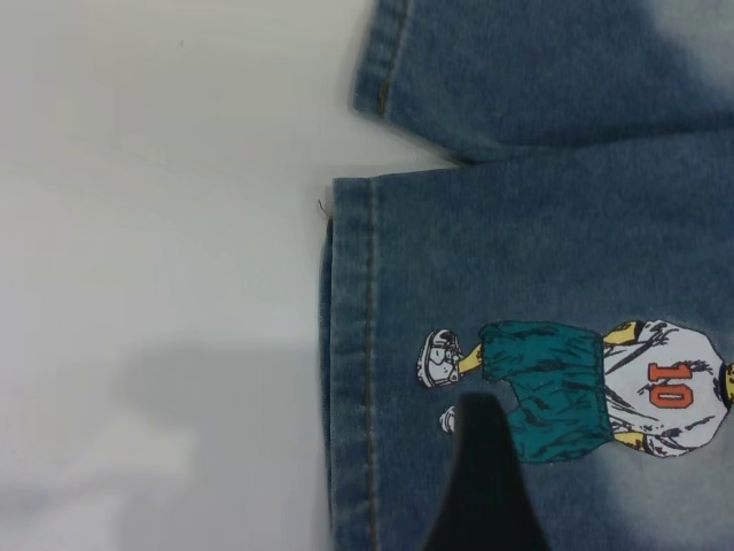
The camera is separated from the spot at pixel column 76, row 450 by 264 millimetres.
A string stretched from the spot at pixel column 582, row 227 to the spot at pixel column 69, row 119 would measure 223 millimetres.
From the viewpoint of this photo, the spot at pixel column 608, row 69 is 334 millimetres away.
Straight-line distance, the spot at pixel column 384, row 194 to the spot at pixel column 654, row 260: 125 millimetres.
In camera coordinates, the spot at pixel column 272, row 434 has a depth of 280 millimetres.
The estimated distance from the spot at pixel column 76, row 450 to the spot at pixel column 272, row 434 is 72 millimetres.
